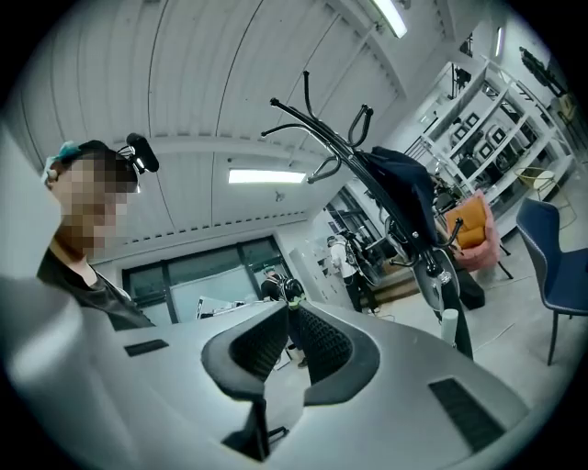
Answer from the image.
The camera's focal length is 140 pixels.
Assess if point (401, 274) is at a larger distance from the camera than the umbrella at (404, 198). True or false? True.
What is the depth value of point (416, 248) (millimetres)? 255 mm.
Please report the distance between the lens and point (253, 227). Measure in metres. 3.176 m.
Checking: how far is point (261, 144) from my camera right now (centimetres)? 161.6 cm.
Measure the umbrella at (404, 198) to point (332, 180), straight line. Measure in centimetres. 334.3 cm.
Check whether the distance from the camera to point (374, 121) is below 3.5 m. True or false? True.
